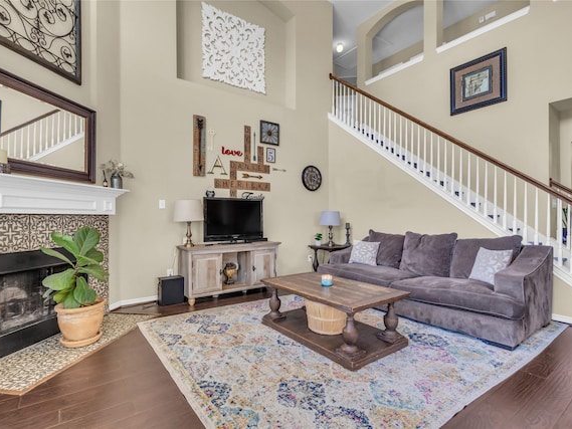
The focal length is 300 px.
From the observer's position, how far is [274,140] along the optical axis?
5.10 m

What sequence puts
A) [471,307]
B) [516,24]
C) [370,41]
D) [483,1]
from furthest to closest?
[370,41] > [483,1] > [516,24] > [471,307]

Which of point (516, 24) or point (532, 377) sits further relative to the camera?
point (516, 24)

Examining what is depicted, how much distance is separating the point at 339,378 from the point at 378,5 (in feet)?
23.2

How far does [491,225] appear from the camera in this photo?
3761mm

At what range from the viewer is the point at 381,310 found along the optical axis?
3.47 m

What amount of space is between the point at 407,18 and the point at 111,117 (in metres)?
6.34

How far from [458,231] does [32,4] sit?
17.3 ft

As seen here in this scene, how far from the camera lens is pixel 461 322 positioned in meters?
2.77

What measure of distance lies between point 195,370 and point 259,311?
135cm

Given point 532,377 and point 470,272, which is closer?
point 532,377

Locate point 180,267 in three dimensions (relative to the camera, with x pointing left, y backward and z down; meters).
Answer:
(1.43, -4.02, 0.72)

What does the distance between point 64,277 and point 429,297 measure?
326cm

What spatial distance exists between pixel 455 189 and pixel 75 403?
202 inches

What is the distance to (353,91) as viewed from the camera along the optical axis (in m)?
5.91

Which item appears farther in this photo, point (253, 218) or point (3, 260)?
point (253, 218)

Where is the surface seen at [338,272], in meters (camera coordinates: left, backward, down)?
(-0.69, -3.95, 0.77)

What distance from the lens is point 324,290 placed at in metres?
2.60

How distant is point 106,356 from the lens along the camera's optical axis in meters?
2.34

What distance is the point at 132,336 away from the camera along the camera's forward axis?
2.75 metres

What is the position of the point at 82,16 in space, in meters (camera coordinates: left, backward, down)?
(2.23, -3.23, -2.17)

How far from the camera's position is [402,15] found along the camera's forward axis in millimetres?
6405

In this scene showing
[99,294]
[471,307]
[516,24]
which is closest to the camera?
[471,307]
